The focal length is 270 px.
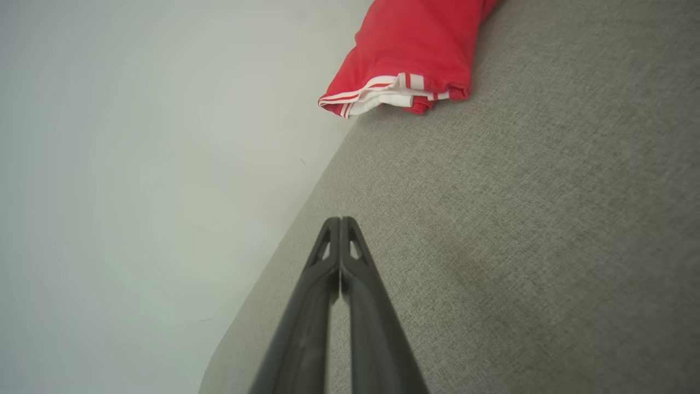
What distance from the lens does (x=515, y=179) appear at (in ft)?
0.541

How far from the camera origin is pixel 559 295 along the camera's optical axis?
4.82 inches

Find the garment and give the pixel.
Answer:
(423, 51)

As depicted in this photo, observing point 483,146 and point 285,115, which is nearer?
point 483,146

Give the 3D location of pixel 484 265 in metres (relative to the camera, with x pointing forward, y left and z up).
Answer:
(0.157, -0.080, -0.041)

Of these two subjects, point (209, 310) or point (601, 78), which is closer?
point (601, 78)

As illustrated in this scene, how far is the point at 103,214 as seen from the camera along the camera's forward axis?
0.533 metres

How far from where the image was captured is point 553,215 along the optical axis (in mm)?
139

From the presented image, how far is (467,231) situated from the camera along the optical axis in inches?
6.97

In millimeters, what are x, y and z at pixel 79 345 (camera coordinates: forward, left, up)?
(656, 699, -388)

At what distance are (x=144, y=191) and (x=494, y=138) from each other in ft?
2.004

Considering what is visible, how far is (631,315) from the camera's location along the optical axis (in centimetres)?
10.0

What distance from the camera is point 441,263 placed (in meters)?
0.183

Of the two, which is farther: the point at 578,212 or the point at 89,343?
the point at 89,343

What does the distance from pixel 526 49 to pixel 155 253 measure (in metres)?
0.725

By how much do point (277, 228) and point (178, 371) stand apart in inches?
22.02

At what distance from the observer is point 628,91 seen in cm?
13.4

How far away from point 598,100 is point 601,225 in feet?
0.248
